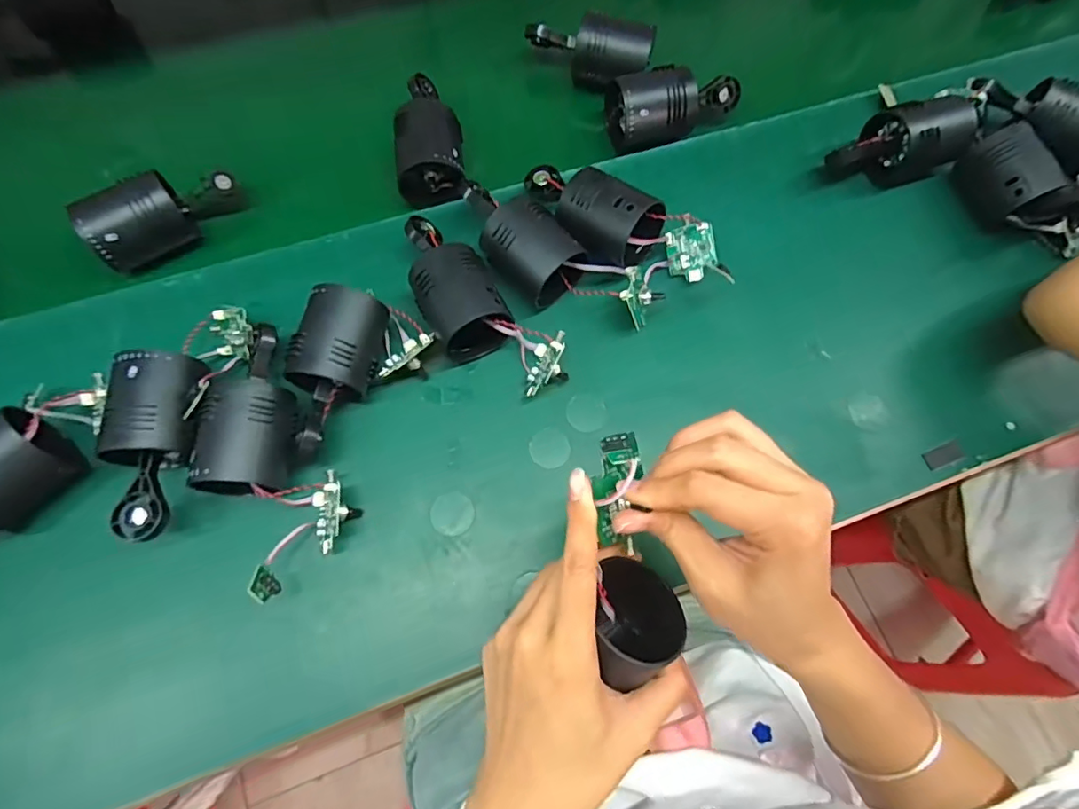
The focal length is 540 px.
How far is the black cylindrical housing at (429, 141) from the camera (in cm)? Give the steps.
Opposite edges: (419, 72), (431, 207)
Actual size ≈ 11.2 cm
Apparent size = √((431 - 419)² + (207 - 72)²) = 136 px
Depth = focal length · actual size / apparent size = 540 · 11.2 / 136 = 44.5 cm
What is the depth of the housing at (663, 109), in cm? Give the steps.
Opposite edges: (605, 120), (740, 85)
Actual size ≈ 12.2 cm
Apparent size = √((740 - 605)² + (120 - 85)²) = 139 px
Depth = focal length · actual size / apparent size = 540 · 12.2 / 139 = 47.4 cm
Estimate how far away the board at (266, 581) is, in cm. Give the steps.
Opposite edges: (258, 565), (278, 594)
Actual size ≈ 2.1 cm
Apparent size = √((278 - 258)² + (594 - 565)²) = 35 px
Depth = focal length · actual size / apparent size = 540 · 2.1 / 35 = 32.4 cm
